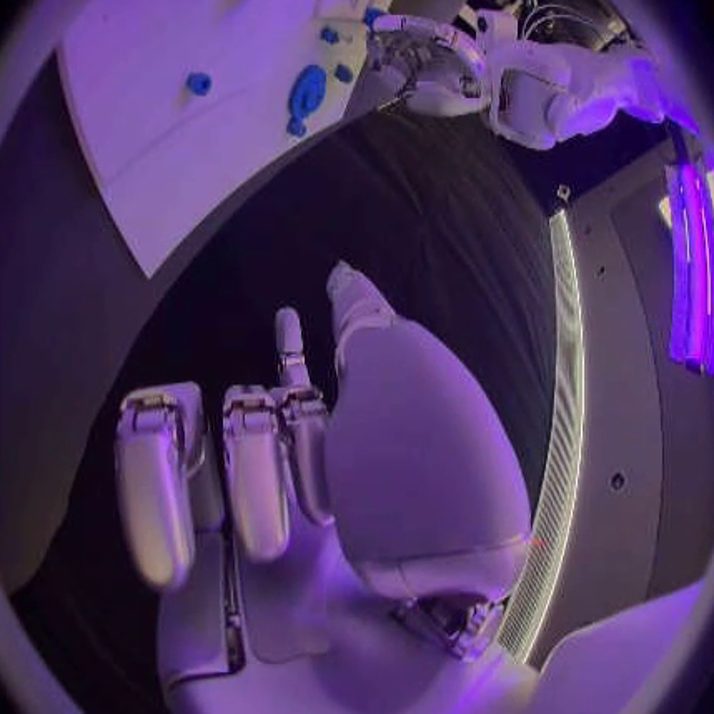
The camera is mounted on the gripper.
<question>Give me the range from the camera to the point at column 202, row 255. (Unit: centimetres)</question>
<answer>24.1 centimetres.</answer>
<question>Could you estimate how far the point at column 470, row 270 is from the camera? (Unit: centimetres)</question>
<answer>91.2 centimetres.</answer>
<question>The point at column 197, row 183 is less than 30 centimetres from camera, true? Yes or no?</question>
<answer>Yes.</answer>
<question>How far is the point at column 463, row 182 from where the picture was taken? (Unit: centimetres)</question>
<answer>106.6 centimetres.</answer>
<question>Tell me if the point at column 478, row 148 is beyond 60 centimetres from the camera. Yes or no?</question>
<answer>Yes.</answer>
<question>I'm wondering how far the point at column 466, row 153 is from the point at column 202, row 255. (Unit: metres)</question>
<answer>1.667 metres.</answer>
